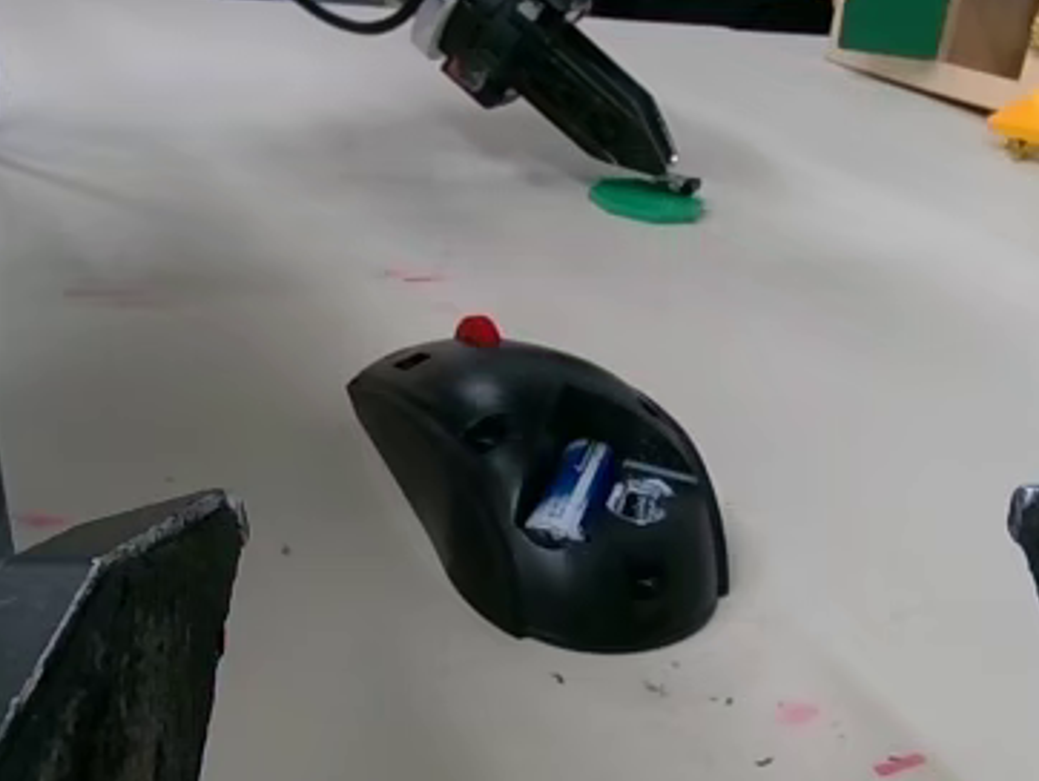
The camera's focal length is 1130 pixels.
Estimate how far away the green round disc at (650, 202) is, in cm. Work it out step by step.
True size ≈ 4.7 cm
Endpoints: (592, 188), (701, 215)
Size in the image = √((701 − 592)² + (215 − 188)²) = 112 px
Distance from the camera = focal length × true size ÷ size in the image = 1130 × 4.7 ÷ 112 = 47.4 cm
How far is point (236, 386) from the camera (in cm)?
29.2
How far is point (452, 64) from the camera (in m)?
0.475
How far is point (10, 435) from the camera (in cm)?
25.9
